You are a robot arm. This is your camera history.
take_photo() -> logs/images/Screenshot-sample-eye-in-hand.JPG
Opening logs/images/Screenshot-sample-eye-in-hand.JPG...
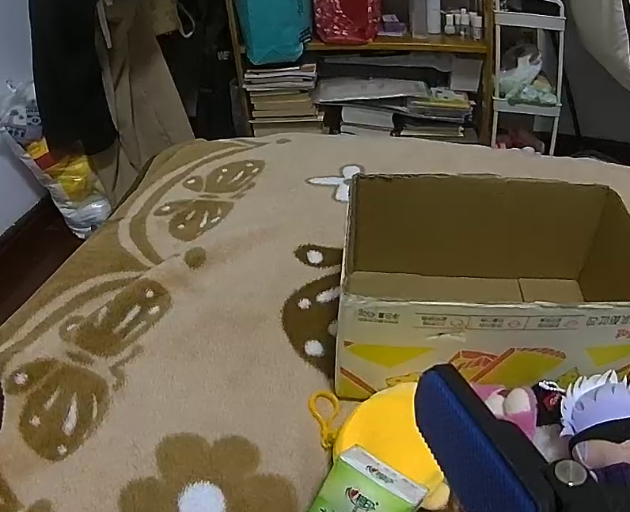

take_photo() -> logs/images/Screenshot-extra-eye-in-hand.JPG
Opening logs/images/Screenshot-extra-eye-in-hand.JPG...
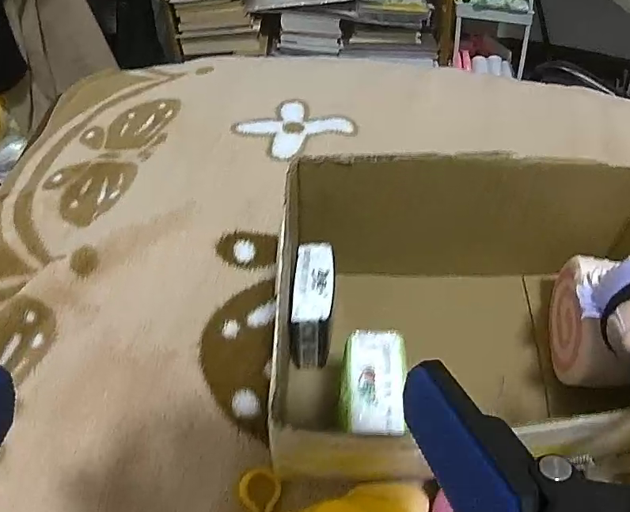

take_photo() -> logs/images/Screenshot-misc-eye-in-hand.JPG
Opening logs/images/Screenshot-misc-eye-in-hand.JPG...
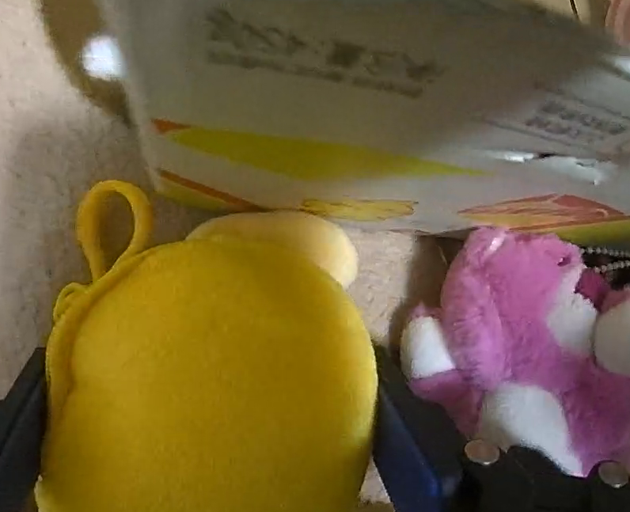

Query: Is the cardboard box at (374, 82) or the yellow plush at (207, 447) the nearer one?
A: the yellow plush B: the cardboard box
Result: B: the cardboard box
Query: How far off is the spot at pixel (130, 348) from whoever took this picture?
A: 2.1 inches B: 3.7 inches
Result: B: 3.7 inches
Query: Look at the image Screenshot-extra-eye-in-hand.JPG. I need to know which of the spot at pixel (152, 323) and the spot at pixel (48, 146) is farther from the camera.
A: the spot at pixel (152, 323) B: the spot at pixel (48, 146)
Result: B: the spot at pixel (48, 146)
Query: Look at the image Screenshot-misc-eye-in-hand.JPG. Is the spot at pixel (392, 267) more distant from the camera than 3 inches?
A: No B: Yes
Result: B: Yes
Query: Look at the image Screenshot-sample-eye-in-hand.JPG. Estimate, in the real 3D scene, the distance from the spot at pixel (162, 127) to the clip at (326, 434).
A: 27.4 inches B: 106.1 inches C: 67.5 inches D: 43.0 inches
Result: D: 43.0 inches
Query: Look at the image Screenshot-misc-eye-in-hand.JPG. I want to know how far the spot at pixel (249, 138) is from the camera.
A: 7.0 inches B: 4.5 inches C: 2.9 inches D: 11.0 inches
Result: C: 2.9 inches
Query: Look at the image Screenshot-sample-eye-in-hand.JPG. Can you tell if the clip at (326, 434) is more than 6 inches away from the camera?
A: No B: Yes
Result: B: Yes
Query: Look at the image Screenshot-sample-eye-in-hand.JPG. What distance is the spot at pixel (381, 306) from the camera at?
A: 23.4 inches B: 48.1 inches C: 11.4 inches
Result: C: 11.4 inches
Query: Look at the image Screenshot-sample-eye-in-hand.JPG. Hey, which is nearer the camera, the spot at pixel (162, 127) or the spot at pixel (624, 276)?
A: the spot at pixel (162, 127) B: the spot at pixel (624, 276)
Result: B: the spot at pixel (624, 276)
